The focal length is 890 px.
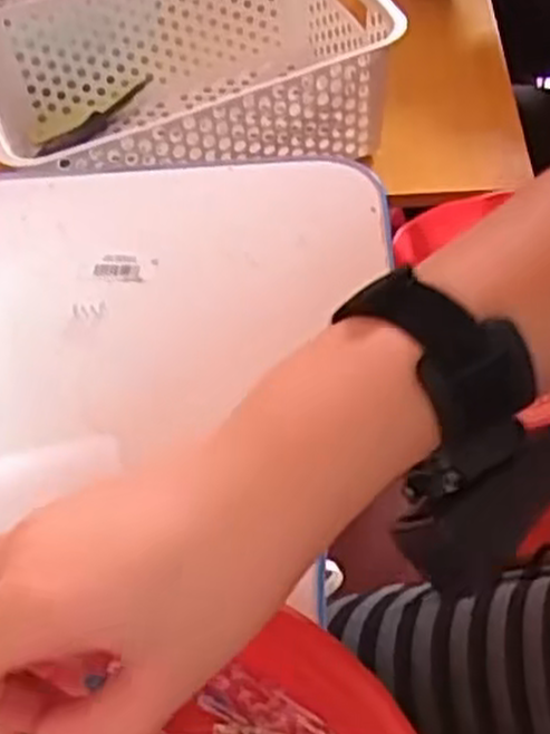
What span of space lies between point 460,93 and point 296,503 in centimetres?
71.8

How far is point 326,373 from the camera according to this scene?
10.25 inches

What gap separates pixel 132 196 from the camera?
1.635 feet

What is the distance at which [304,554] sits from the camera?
26.0 centimetres

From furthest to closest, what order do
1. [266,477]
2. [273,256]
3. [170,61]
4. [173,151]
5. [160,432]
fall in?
[170,61] → [173,151] → [273,256] → [160,432] → [266,477]

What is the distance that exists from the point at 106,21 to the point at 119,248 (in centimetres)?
37.6

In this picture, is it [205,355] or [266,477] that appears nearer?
[266,477]

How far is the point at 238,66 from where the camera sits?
0.81 metres

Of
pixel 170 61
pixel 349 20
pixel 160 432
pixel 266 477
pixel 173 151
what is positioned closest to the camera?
pixel 266 477

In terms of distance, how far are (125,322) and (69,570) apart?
0.22m

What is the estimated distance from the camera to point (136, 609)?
0.809 ft

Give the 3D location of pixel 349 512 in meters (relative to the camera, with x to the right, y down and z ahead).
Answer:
(0.022, 0.042, 0.262)

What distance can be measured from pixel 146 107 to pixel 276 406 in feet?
1.97

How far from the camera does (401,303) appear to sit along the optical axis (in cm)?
26.8

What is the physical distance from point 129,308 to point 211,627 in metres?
0.23

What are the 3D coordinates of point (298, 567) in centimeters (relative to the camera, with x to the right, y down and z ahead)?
(0.7, 5.8, 26.1)

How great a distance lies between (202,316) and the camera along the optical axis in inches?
17.66

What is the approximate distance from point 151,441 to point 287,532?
148 mm

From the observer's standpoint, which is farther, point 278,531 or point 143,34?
point 143,34

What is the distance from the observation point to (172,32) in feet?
2.58

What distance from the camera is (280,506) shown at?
25.8 centimetres

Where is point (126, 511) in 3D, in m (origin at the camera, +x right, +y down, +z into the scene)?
(-0.041, 0.040, 0.251)

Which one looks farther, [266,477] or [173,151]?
[173,151]
